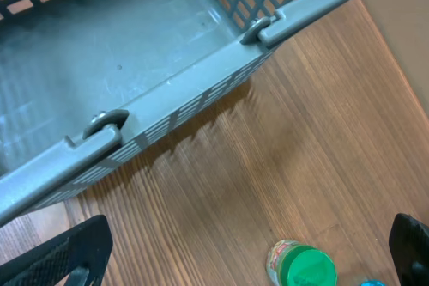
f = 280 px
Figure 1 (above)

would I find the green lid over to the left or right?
right
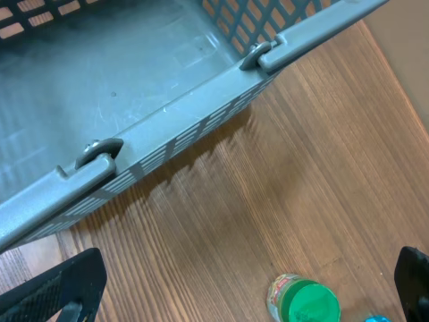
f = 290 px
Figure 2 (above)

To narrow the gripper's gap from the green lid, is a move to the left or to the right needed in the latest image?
right
